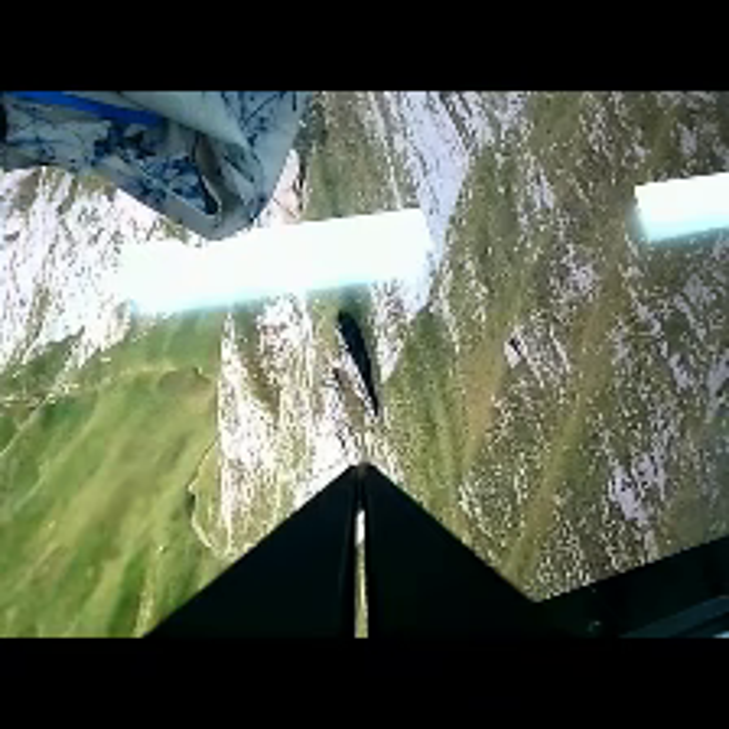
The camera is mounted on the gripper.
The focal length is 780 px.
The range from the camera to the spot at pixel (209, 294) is 53 cm.
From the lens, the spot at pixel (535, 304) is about 60 cm away.
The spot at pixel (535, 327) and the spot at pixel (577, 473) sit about 11 cm from each other.
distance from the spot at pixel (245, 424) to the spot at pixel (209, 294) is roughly 9 cm
